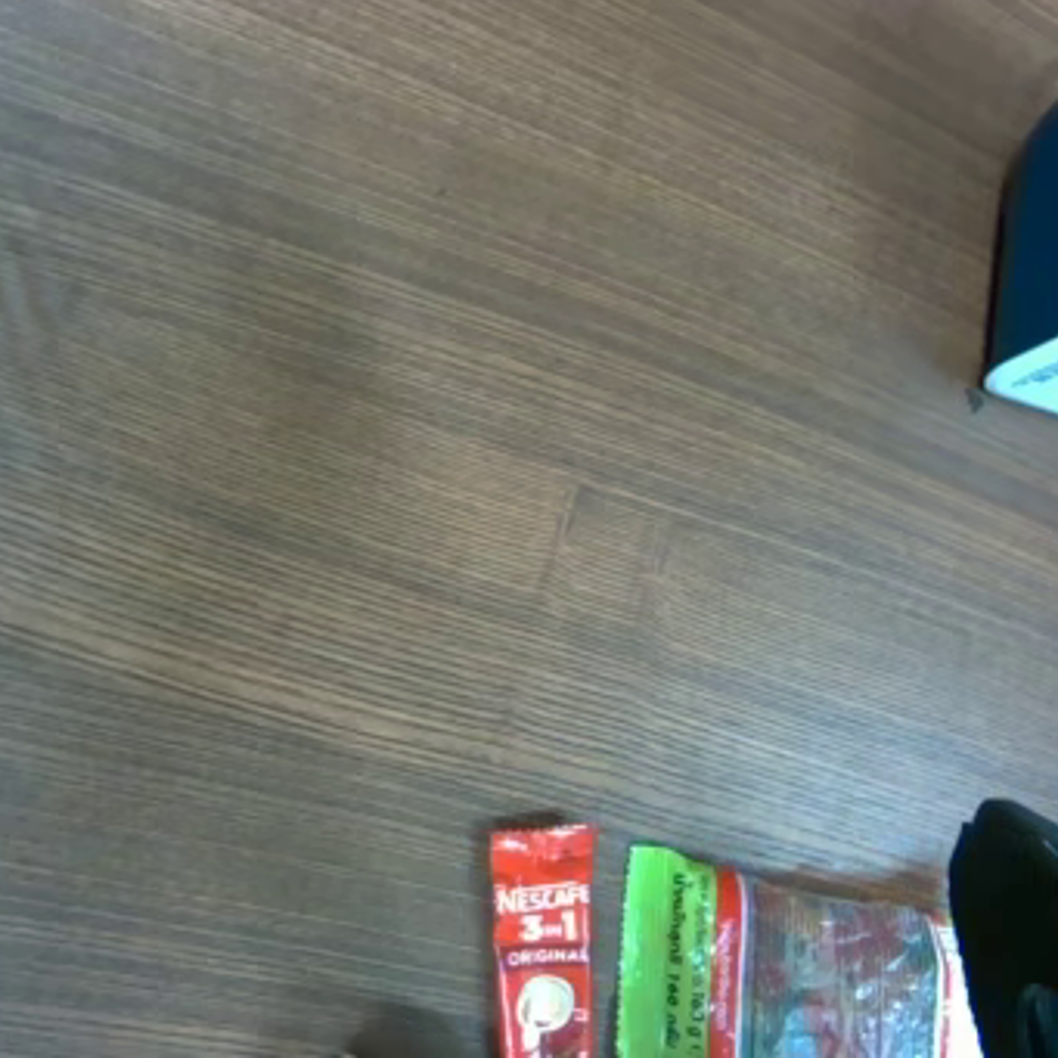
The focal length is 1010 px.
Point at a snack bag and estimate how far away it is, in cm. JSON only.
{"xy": [777, 969], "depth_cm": 33.7}
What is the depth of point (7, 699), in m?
0.276
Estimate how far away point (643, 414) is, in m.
0.343
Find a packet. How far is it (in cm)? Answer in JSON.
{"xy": [541, 857], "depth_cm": 31.4}
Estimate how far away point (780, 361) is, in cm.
36.2
